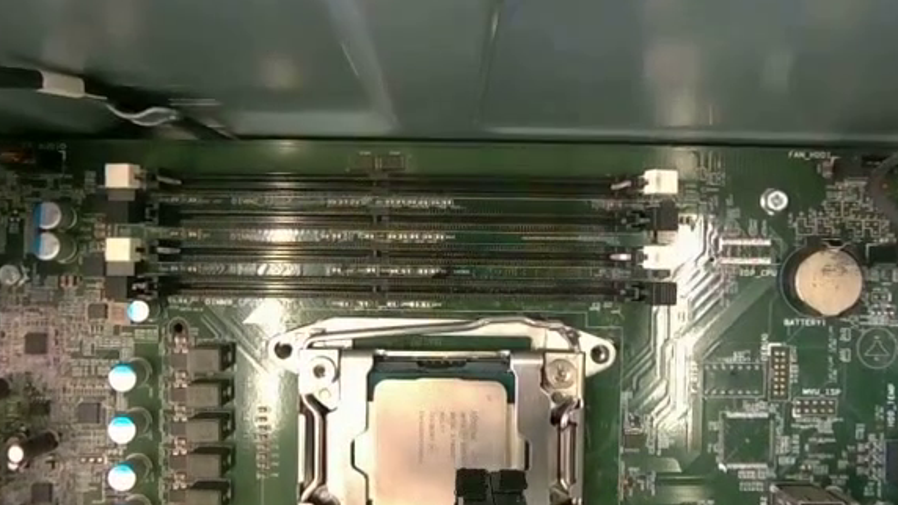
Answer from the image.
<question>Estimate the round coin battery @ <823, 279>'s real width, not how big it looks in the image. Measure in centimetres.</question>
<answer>approximately 2.2 cm</answer>
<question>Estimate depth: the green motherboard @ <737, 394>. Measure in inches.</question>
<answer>approximately 7.3 in</answer>
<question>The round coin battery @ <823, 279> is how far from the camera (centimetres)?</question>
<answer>approximately 18.0 cm</answer>
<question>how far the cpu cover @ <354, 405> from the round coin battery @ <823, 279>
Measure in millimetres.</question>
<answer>approximately 141 mm</answer>
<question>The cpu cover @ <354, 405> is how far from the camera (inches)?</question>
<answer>approximately 7.1 in</answer>
